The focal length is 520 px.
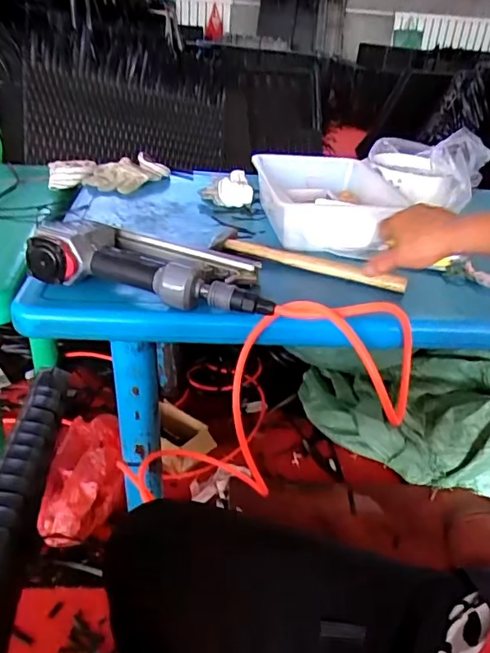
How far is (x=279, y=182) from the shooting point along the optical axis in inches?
38.17

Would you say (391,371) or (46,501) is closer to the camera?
(46,501)

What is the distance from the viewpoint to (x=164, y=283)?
58.0 cm

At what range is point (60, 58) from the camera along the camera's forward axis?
1.517 meters

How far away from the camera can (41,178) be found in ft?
3.319

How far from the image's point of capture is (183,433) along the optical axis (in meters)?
1.098

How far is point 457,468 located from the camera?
104.2 centimetres

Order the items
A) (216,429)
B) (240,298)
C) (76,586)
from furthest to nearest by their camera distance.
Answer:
(216,429), (76,586), (240,298)

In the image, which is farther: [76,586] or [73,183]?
[73,183]

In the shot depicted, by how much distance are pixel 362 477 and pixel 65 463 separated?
0.591 meters

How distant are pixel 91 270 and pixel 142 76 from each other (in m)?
1.263

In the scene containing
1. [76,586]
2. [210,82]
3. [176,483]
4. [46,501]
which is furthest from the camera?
[210,82]

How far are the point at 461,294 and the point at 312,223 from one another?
22.9 centimetres

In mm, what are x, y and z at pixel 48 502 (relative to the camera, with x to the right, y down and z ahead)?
(-339, 304, 898)

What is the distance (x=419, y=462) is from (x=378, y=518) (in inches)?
5.92

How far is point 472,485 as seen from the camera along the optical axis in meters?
1.038

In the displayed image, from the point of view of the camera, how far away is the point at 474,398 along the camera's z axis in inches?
42.91

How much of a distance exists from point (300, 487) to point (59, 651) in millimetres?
498

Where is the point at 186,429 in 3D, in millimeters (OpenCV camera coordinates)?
(-124, 217, 1097)

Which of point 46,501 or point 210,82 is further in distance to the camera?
point 210,82

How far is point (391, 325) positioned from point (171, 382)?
0.698m

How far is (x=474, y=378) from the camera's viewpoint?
116.9 centimetres

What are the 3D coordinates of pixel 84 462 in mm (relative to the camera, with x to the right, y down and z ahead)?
(-282, 239, 915)
